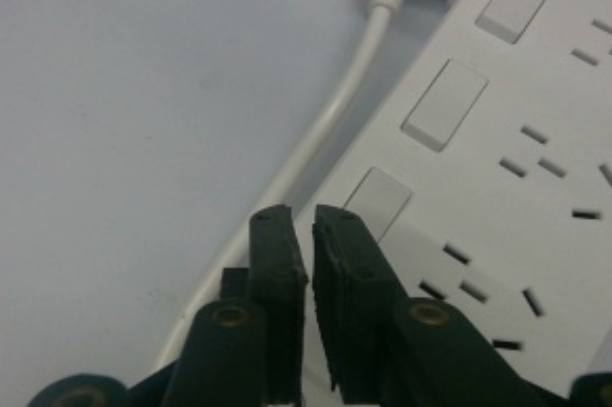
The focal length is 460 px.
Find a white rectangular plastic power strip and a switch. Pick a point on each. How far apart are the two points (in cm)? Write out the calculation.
White rectangular plastic power strip: pixel (513, 173), depth ≈ 13.0 cm
Switch: pixel (437, 117), depth ≈ 13.6 cm
Gap across the image ≈ 2.6 cm
Depth gap = 13.6 - 13.0 = 0.6 cm
Straight-line distance = sqrt(gap across the image^2 + depth gap^2) = sqrt(2.6^2 + 0.6^2) = 2.7 cm
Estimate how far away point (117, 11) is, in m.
0.185
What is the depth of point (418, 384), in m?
0.060
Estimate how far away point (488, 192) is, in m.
0.129
